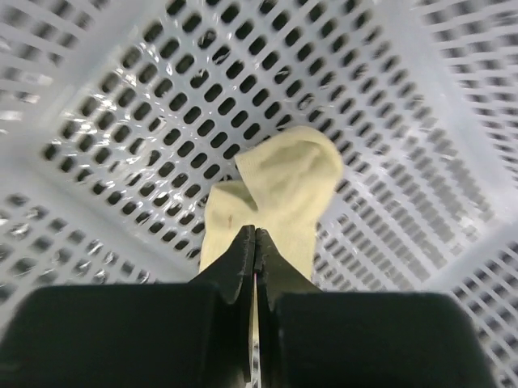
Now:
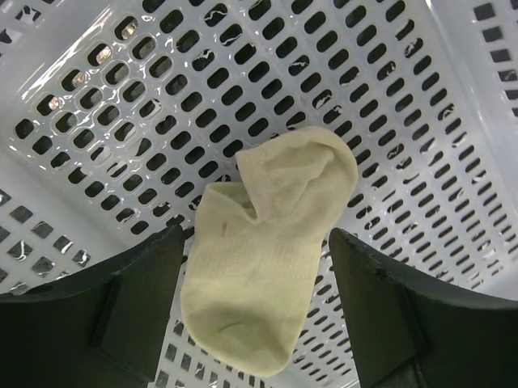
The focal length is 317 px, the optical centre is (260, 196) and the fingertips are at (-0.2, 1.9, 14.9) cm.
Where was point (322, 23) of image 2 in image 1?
[300, 37]
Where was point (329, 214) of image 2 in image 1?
[320, 201]
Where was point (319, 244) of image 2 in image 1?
[313, 227]
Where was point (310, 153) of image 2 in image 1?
[299, 150]
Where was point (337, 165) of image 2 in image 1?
[323, 158]
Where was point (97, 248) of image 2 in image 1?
[121, 248]
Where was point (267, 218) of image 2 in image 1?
[267, 209]
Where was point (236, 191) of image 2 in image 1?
[238, 189]
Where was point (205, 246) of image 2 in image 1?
[214, 238]
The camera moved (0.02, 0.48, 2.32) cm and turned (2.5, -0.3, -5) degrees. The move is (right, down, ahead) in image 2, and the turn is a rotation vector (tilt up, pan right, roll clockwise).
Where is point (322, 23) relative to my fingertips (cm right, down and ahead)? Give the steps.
Same point in image 1: (300, 37)
Lens distortion: small
Corrected for the turn = (300, 37) rotated by (-2.5, 0.3, 5) degrees = (314, 58)
Shift in y = 58 - 23 = 35 px
Pixels from centre = 58 - 196 = -138 px
Depth = (focal length × move down - pixels from centre × move ahead) / shift = (317 × 0.48 - (-138) × 2.32) / 35 = (152.16 - (-320.16)) / 35 = 472.32 / 35 = 13.5 cm
Right of the camera = (x - centre x) × depth / focal length = (322 - 260) × 13.5 / 317 = 2.6 cm
Down from the camera = (y - centre y) × depth / focal length = (23 - 196) × 13.5 / 317 = -7.4 cm
From the fingertips = (right, down, depth) - fingertips = (2.6, -7.4, 13.5) - (-0.2, 1.9, 14.9) = (2.8, -9.3, -1.4) cm
Between the fingers? no
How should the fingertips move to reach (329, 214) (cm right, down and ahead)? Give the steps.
Same point in image 1: (320, 201)
Lens distortion: small
Corrected for the turn = (320, 201) rotated by (-2.5, 0.3, 5) degrees = (321, 220)
Shift in x = 321 - 329 = -8 px, too small to triangulate
Estimated depth ≈ 15.9 cm
Right of the camera = (x - centre x) × depth / focal length = (329 - 260) × 15.9 / 317 = 3.5 cm
Down from the camera = (y - centre y) × depth / focal length = (214 - 196) × 15.9 / 317 = 0.9 cm
From the fingertips = (right, down, depth) - fingertips = (3.5, 0.9, 15.9) - (-0.2, 1.9, 14.9) = (3.7, -1.0, 1.0) cm
Between the fingers? maybe
